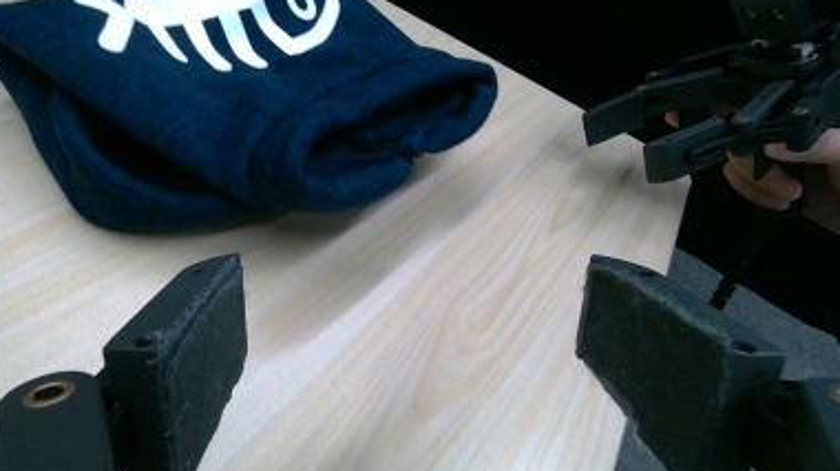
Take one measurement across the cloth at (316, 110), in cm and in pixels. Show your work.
Physical size ≈ 21.3 cm
Endpoints: (21, 110), (491, 110)
Size in the image = 491 - 21 = 470 px
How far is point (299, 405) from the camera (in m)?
0.162
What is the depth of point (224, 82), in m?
0.214
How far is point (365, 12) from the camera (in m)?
0.298
